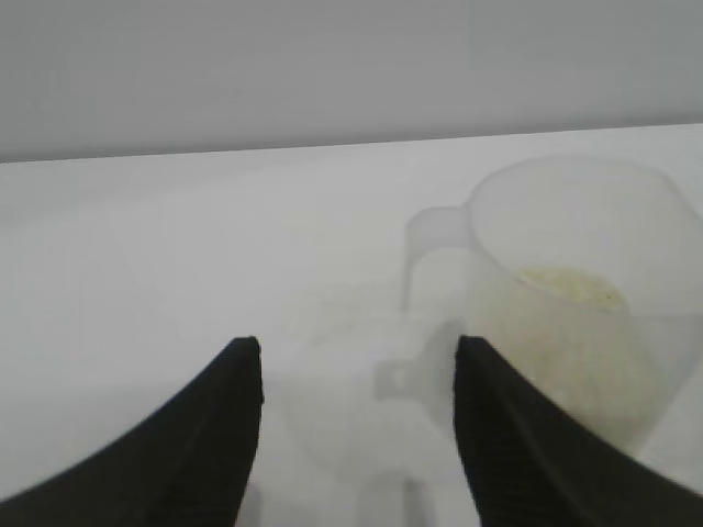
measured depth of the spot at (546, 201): 0.192 metres
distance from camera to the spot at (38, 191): 0.316 metres
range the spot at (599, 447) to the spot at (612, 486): 0.011 metres
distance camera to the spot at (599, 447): 0.081 metres
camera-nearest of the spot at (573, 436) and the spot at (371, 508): the spot at (573, 436)
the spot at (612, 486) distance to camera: 0.070 metres
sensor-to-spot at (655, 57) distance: 0.343 metres
